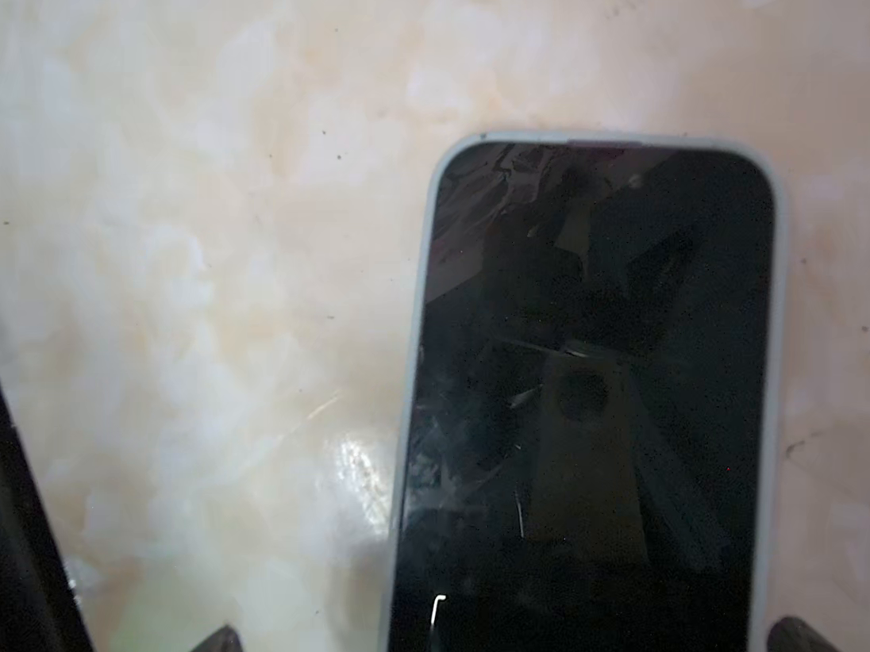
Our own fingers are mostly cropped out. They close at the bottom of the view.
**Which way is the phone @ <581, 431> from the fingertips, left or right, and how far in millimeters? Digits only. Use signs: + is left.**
-17

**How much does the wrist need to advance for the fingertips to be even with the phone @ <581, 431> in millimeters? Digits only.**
29

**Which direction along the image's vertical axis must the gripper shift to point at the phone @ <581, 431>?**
up

